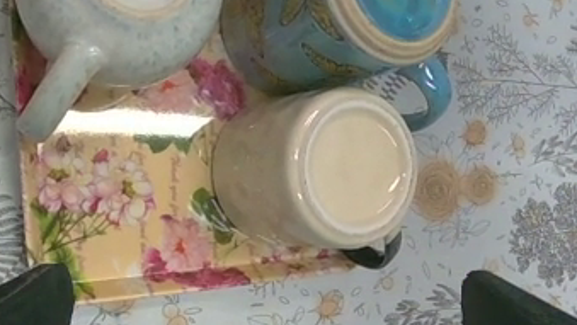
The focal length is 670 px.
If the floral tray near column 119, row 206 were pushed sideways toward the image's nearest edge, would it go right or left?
left

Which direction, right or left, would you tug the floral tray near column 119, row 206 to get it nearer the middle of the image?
right

